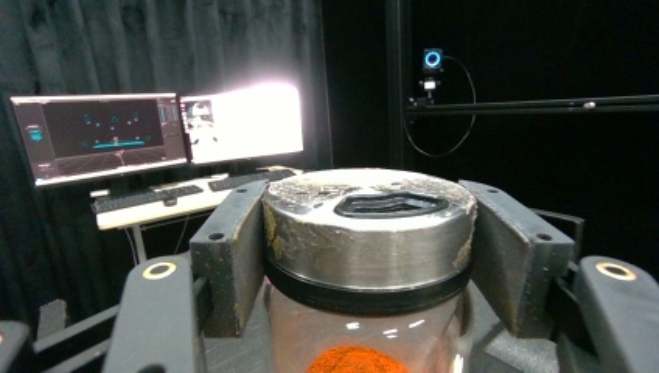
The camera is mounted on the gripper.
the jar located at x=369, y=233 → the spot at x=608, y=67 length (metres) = 1.19
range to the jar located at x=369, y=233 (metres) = 0.07
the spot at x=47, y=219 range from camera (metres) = 1.78
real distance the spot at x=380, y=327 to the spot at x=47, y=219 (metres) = 2.27
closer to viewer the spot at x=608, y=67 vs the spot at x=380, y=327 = spot at x=380, y=327
